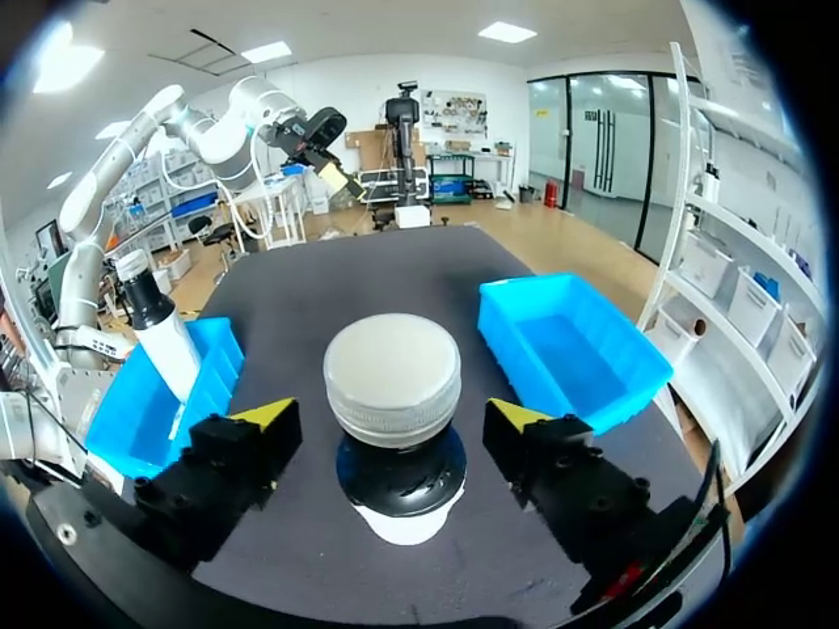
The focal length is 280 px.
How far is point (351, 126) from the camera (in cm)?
356.9
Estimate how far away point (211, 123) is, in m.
0.43
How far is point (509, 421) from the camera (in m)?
0.08
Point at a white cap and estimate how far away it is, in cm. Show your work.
Location: (391, 366)
Opposite edges: (327, 384), (459, 377)
Apparent span = sqrt((459 - 327)^2 + (384 - 377)^2) = 132 px
Actual span ≈ 3.8 cm
Depth = focal length * actual span / apparent span = 280 * 3.8 / 132 = 8.1 cm
